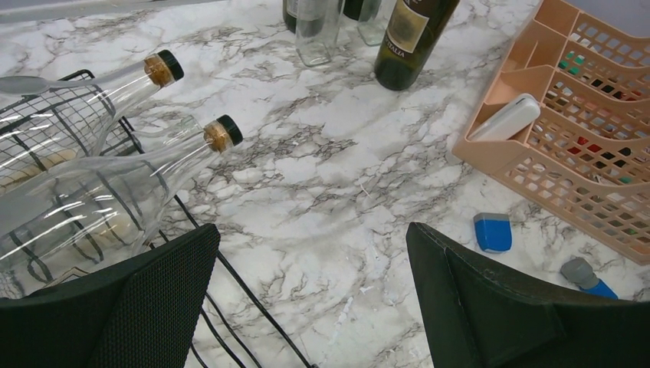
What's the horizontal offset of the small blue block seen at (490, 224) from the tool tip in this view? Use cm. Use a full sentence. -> Centering the tool tip on the small blue block seen at (490, 224) calls for a sideways translation of 23.2 centimetres to the right.
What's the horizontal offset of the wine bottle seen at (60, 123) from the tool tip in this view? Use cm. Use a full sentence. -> Centering the tool tip on the wine bottle seen at (60, 123) calls for a sideways translation of 24.6 centimetres to the left.
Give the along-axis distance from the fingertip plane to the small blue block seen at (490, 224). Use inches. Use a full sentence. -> The forward distance from the fingertips along the gripper's axis to the small blue block seen at (490, 224) is 6.7 inches.
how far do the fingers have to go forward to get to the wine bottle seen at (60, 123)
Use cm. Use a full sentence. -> Only counting the approach direction, the wine bottle seen at (60, 123) is forward of the fingertip plane by 16.9 centimetres.
